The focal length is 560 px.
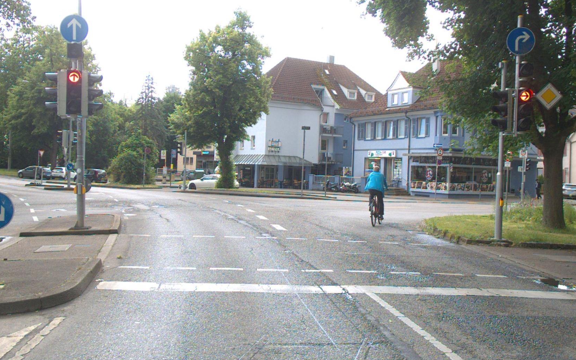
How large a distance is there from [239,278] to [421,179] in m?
45.6

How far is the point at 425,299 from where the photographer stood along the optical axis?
700 centimetres

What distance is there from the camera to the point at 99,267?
7.86 m

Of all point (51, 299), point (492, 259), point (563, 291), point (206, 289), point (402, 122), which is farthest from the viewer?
point (402, 122)

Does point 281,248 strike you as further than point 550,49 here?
No

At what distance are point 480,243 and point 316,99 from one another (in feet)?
164

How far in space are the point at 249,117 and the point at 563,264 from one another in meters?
32.0

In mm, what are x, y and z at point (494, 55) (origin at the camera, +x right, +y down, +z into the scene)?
(6211, -3575, 16989)

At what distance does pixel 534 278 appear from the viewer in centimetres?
885

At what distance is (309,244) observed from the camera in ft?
38.3

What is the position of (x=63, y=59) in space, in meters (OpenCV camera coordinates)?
(-28.89, -14.82, 71.68)

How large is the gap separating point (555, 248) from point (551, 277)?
14.9 ft

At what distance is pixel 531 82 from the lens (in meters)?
17.4

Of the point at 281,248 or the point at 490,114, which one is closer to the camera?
the point at 281,248

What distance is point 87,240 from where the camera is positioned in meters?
11.3

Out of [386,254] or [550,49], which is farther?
[550,49]

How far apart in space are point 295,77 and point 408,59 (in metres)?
43.2

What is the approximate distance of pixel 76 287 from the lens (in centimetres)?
640

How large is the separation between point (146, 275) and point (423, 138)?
143 feet

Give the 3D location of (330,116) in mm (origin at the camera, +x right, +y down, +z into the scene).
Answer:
(4761, -6792, 63030)

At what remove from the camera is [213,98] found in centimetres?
4043

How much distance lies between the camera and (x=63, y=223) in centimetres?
1395

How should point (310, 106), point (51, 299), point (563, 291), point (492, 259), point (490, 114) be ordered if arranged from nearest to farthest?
point (51, 299), point (563, 291), point (492, 259), point (490, 114), point (310, 106)
